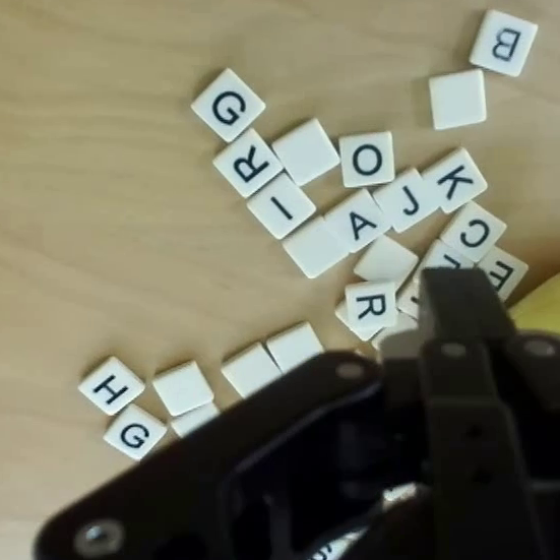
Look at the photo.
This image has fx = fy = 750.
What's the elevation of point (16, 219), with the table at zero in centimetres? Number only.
0.0
